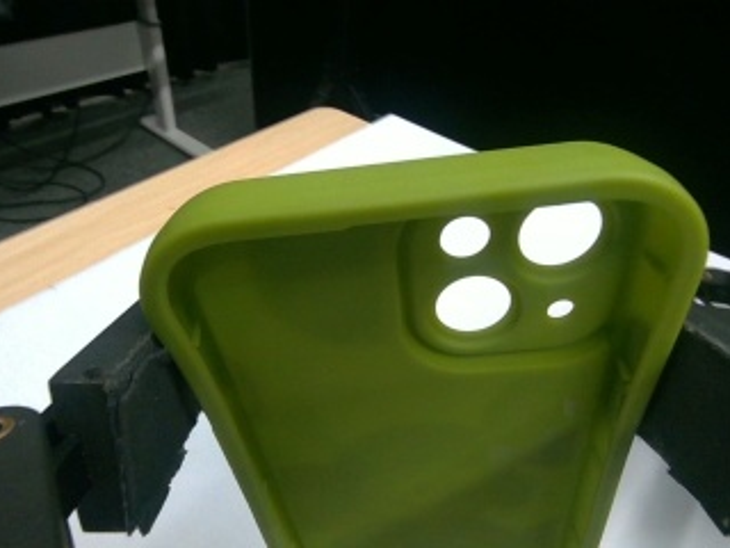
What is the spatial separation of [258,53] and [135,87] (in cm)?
82.5

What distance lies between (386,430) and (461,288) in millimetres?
291

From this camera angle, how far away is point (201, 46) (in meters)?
2.165

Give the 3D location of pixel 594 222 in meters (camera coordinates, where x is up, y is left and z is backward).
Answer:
(0.047, -0.210, -0.452)

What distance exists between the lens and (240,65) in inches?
92.21

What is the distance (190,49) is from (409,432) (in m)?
2.400

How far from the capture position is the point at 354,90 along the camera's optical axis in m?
1.626

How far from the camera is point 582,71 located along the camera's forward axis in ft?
3.007

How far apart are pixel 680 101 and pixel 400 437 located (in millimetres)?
925

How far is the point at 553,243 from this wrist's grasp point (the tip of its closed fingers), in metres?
0.348

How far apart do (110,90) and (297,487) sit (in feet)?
7.302

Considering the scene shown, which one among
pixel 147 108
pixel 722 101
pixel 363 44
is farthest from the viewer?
pixel 147 108

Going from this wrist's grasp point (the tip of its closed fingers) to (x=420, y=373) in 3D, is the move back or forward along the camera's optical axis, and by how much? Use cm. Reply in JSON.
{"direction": "back", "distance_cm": 3.0}

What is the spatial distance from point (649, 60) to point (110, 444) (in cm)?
98.0

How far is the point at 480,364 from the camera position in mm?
84

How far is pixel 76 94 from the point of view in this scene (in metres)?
1.849

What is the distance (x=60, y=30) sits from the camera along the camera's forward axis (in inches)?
55.15

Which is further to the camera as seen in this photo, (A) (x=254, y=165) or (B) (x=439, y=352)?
(A) (x=254, y=165)

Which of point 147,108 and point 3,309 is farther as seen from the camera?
point 147,108

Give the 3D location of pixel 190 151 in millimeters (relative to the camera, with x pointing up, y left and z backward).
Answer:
(420, 601, -1690)

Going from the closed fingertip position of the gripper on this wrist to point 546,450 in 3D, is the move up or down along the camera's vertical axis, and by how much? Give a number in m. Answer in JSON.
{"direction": "down", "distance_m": 0.027}

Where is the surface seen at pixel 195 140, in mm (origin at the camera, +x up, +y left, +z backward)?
(475, 605, -1749)

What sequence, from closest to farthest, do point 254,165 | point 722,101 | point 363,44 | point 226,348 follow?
point 226,348 < point 254,165 < point 722,101 < point 363,44

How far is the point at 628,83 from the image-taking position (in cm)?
85.6

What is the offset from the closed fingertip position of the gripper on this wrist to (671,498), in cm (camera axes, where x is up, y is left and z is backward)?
(-11.6, -15.6, -15.4)

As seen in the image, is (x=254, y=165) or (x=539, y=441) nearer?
(x=539, y=441)

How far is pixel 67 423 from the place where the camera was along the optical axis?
6.4cm
